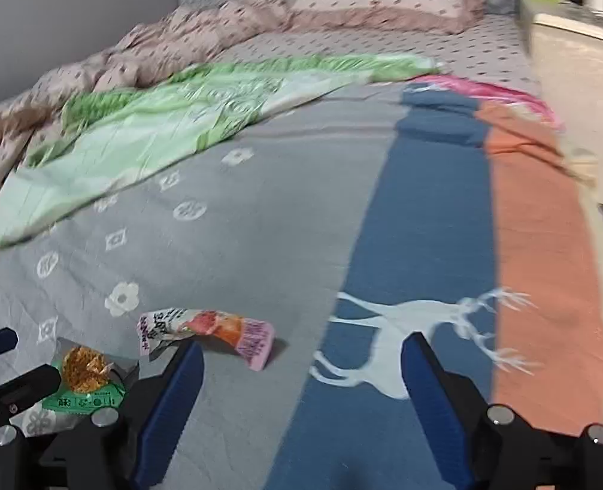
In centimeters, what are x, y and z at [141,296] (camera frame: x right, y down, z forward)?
(-16.6, 5.3, 35.5)

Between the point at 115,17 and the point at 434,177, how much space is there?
2140 mm

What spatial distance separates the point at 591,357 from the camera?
207 millimetres

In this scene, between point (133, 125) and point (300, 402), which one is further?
point (133, 125)

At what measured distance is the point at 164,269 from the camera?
14.94 inches

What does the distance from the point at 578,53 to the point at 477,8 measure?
0.668 metres

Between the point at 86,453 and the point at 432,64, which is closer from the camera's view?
the point at 86,453

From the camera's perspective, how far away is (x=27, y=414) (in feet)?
0.837

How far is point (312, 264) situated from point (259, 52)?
1107 mm

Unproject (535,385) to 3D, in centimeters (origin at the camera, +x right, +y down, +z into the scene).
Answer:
(16.0, 9.6, 20.2)

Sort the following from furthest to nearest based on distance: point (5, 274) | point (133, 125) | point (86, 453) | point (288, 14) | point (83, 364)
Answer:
point (288, 14)
point (133, 125)
point (5, 274)
point (83, 364)
point (86, 453)

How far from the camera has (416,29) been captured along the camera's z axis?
1.156 m

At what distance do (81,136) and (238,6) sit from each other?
3.581 feet

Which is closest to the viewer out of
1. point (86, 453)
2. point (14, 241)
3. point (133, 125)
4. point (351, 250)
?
point (86, 453)

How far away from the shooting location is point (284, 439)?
8.69 inches

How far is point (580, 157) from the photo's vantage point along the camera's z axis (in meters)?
0.331

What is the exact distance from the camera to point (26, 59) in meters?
1.256

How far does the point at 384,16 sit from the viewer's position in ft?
3.937

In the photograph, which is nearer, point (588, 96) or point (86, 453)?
point (86, 453)

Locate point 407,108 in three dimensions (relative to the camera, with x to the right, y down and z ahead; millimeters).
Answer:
(164, -213, 529)

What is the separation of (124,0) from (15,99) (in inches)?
45.83

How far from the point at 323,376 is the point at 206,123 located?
0.520 meters

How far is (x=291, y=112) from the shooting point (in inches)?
24.02
